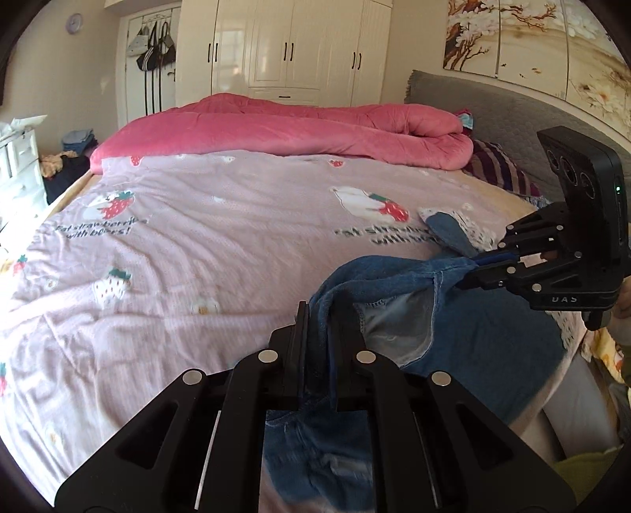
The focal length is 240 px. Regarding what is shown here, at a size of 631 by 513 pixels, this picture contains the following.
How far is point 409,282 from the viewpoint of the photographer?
0.404 feet

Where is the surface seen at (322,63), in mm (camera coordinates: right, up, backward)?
(83, 2071, -2094)

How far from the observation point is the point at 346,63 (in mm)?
2146

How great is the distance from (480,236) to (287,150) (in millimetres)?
536

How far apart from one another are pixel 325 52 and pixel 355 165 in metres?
2.407

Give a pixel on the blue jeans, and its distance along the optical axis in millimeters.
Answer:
[485,339], 192 millimeters

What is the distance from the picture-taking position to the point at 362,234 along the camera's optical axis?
14.93 inches

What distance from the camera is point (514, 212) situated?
0.615 meters

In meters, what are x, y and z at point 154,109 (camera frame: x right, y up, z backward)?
(-2.034, 1.796, -2.194)

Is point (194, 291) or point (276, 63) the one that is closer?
point (194, 291)

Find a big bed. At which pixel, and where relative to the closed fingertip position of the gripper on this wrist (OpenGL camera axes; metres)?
[197,245], offset (-0.163, 0.044, -0.182)

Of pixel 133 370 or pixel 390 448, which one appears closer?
pixel 390 448

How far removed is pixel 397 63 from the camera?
2080 millimetres

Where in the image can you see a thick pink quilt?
(276,126)

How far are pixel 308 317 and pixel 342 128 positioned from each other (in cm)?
71.2

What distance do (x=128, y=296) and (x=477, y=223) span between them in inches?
25.63

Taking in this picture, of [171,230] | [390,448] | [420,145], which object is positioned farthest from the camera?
[420,145]

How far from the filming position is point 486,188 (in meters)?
0.775

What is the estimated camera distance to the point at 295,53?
6.387ft

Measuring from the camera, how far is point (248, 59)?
6.094 feet
